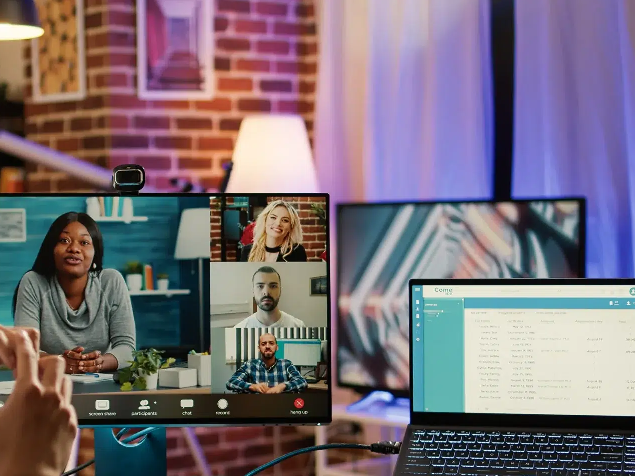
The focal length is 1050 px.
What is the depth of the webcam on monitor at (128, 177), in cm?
159.1
